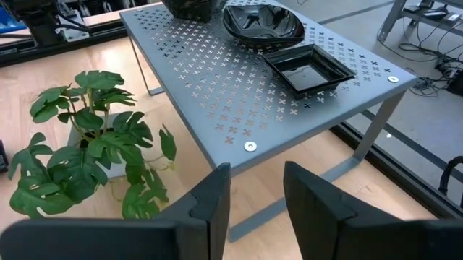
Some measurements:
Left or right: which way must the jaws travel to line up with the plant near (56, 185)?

left

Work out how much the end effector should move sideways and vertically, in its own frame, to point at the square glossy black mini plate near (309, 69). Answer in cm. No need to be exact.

right 6 and up 3

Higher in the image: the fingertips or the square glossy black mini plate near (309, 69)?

the square glossy black mini plate near (309, 69)

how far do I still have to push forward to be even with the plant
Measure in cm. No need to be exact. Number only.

11

